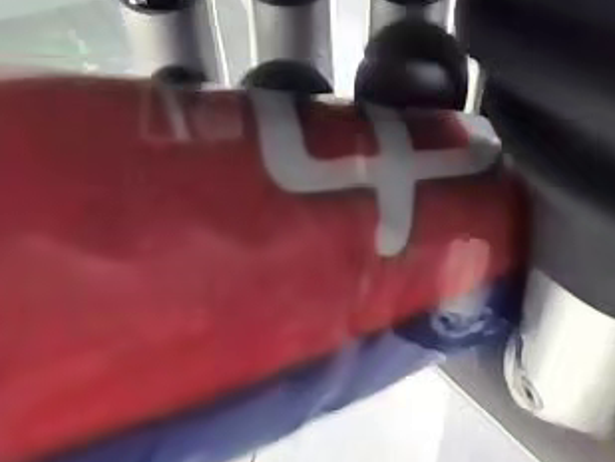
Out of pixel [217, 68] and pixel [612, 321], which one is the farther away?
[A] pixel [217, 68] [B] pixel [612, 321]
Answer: A
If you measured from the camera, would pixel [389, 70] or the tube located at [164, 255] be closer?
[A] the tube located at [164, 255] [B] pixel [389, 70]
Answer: A
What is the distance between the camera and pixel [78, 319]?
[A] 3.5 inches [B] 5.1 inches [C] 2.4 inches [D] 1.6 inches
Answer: C
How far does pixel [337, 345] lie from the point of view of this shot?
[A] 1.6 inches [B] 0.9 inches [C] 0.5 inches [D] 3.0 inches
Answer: D
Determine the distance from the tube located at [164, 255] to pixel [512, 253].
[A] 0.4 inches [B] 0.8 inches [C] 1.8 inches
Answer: C
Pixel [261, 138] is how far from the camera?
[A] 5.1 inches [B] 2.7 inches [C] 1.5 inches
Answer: B
